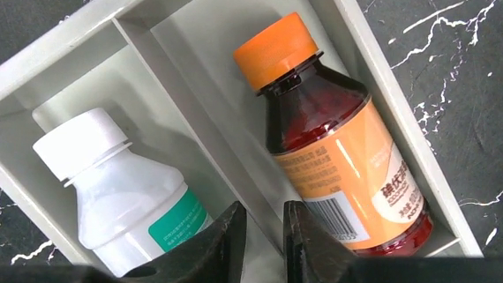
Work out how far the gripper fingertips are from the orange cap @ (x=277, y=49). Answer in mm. 66 mm
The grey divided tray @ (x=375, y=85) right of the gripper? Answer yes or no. yes
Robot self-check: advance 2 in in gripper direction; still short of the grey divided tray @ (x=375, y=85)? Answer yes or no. no
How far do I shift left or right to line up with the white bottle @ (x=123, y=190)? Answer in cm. 4.9 cm to the left
